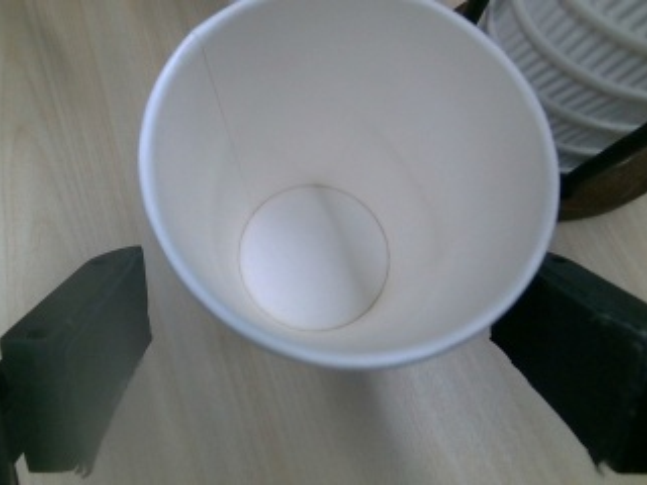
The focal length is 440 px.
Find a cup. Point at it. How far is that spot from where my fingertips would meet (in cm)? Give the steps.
Where the fingertips would meet: at (315, 267), depth ≈ 11.2 cm
Cup: at (282, 174), depth ≈ 15.8 cm
Forward = object depth - fingertip depth = 15.8 - 11.2 = 4.6 cm
Right of the fingertips ≈ -0.8 cm
Down from the fingertips ≈ -3.1 cm
Distance = sqrt(forward^2 + right^2 + down^2) = sqrt(4.6^2 + (-0.8)^2 + (-3.1)^2) = 5.6 cm
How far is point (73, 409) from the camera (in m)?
0.065
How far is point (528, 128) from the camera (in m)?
0.081
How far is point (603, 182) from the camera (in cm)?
16.4
